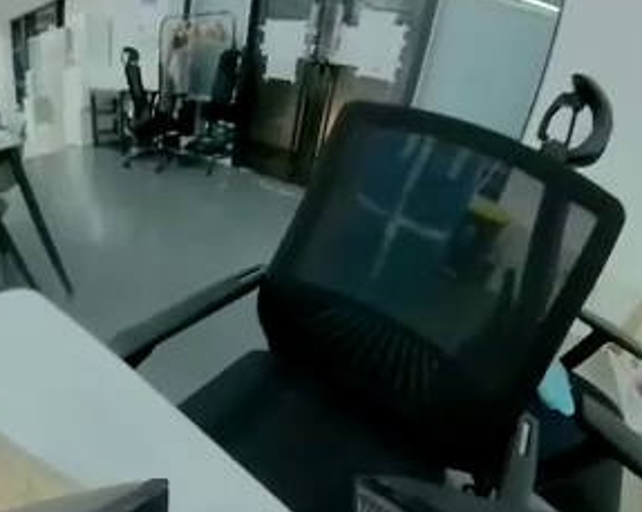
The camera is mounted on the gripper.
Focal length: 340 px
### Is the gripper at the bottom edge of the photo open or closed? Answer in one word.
Open

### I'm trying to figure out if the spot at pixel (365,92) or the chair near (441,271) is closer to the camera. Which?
The chair near (441,271)

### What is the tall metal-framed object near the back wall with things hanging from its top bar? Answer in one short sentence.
It is a clothes rack.

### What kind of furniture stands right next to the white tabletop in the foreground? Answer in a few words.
A black office chair

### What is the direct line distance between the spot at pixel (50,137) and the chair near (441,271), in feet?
18.5 feet

